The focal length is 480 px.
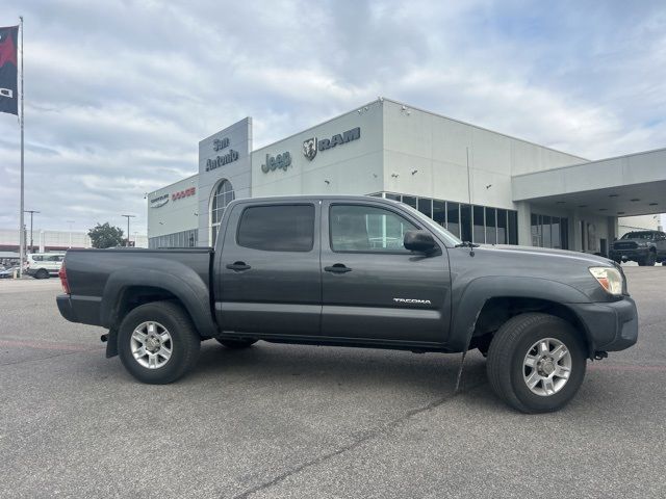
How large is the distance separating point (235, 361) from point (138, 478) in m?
2.87

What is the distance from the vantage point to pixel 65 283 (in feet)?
17.0

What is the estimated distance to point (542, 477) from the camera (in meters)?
2.92

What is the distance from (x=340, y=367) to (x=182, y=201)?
132 ft

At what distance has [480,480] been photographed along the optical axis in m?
2.89

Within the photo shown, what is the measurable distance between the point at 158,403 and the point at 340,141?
65.1ft

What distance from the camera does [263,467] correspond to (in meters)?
3.06

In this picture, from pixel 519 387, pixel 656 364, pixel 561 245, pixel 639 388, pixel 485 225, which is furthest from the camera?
pixel 561 245

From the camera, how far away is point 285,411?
4.07 m

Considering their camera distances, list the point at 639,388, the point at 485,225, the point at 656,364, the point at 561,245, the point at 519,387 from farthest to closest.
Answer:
the point at 561,245, the point at 485,225, the point at 656,364, the point at 639,388, the point at 519,387

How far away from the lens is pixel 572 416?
13.0ft

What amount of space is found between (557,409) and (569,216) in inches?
1248

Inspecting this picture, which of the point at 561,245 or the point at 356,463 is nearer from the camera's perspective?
the point at 356,463

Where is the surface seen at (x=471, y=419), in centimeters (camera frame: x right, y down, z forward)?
(113, 138, 387)

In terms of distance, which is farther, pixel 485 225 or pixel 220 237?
pixel 485 225

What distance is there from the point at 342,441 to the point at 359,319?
3.80 feet

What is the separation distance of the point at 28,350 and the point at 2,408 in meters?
2.74

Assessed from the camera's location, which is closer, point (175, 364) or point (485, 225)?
point (175, 364)

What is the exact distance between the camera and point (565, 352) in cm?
403

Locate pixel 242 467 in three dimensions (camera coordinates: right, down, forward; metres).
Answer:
(-0.58, 1.40, 3.06)

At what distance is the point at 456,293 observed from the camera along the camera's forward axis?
412 cm

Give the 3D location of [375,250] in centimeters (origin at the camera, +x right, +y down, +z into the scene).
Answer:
(39, 0, 440)

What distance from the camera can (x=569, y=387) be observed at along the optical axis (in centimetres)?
399
